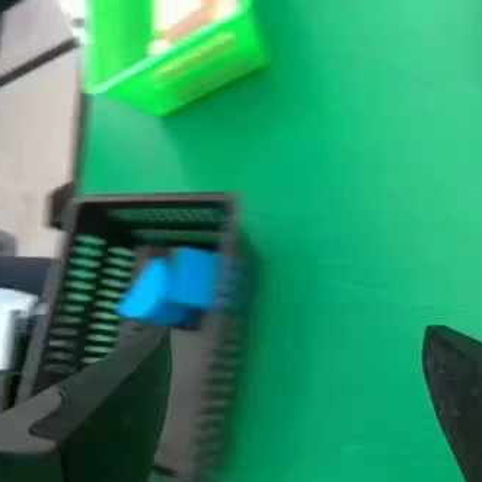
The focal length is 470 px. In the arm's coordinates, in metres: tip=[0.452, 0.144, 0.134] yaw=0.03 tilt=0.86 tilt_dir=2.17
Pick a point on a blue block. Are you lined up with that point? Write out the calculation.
Blue block: at (178, 286)
Going straight down, the gripper lands at: (424, 385)
Error right in the image ≈ -0.111 m
Error up in the image ≈ 0.053 m
Image right, in the arm's axes = (cos(yaw), sin(yaw)) = (cos(0.03), sin(0.03)) = (1.000, 0.030)
Image up, in the arm's axes = (-sin(yaw), cos(yaw)) = (-0.030, 1.000)
Move = error right * image right + error up * image up = -0.111 * (1.000, 0.030) + 0.053 * (-0.030, 1.000) = (-0.113, 0.050) m
New position = tip + move = (0.452, 0.144) + (-0.113, 0.050) = (0.339, 0.194) m
Distance to move = sqrt((-0.113)^2 + 0.050^2) = 0.124 m
Lined up (within 0.02 m)? 0.124 >= 0.02, so no
